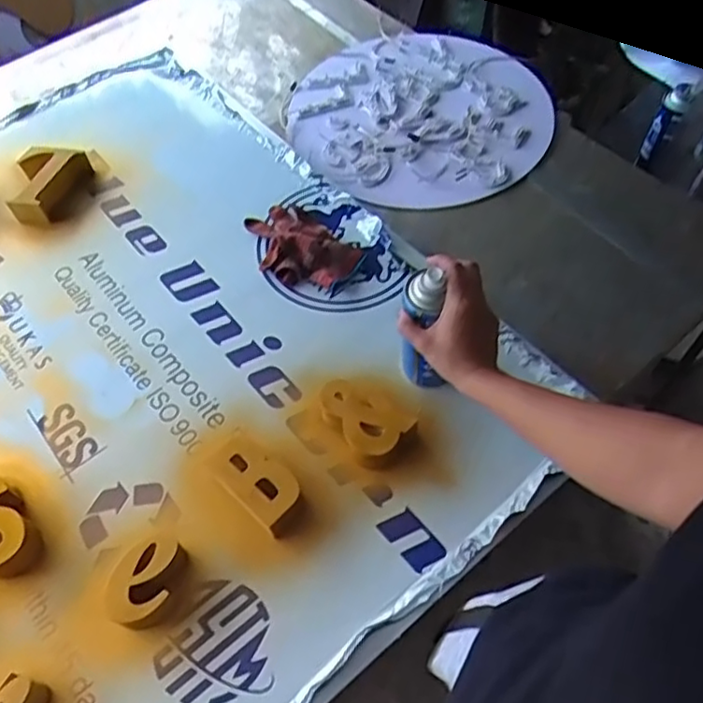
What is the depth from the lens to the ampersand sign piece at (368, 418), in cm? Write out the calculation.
Edges: (329, 382), (397, 453)
Real size parallel to the image plane ~ 11.6 cm
Size in pixels = sqrt((397 - 329)**2 + (453 - 382)**2) = 98 px
Focal length ~ 640 px
Distance = focal length * real size / size in pixels = 640 * 11.6 / 98 = 75.8 cm
